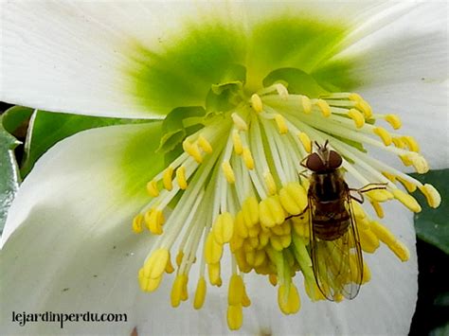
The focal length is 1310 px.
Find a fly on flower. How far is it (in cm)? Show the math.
Pixel: (333, 225)
Endpoints: (326, 140), (341, 297)
Size in pixels = sqrt((341 - 326)**2 + (297 - 140)**2) = 158 px
Real size ~ 1.1 cm
Depth = focal length * real size / size in pixels = 1310 * 1.1 / 158 = 9.1 cm
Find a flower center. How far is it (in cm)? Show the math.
Pixel: (266, 192)
Endpoints: (138, 274), (400, 124)
Size in pixels = sqrt((400 - 138)**2 + (274 - 124)**2) = 302 px
Real size ~ 2.2 cm
Depth = focal length * real size / size in pixels = 1310 * 2.2 / 302 = 9.5 cm
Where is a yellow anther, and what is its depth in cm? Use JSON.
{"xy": [390, 240], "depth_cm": 9.6}
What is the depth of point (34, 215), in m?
0.094
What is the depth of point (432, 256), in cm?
11.1
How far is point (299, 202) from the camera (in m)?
0.093
